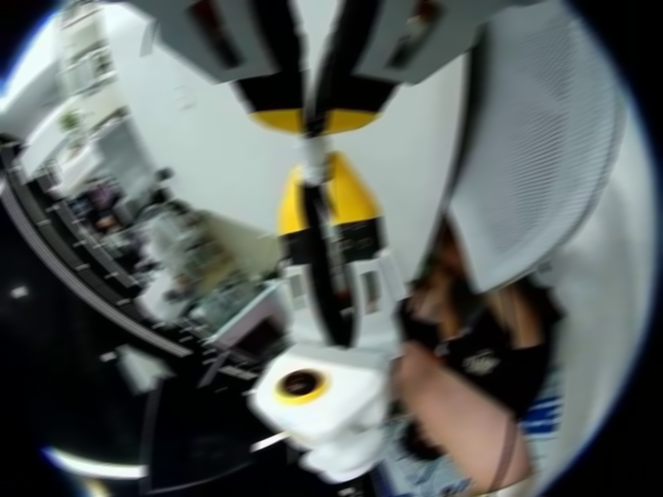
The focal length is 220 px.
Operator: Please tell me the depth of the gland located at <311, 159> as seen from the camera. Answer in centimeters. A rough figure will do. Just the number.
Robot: 12
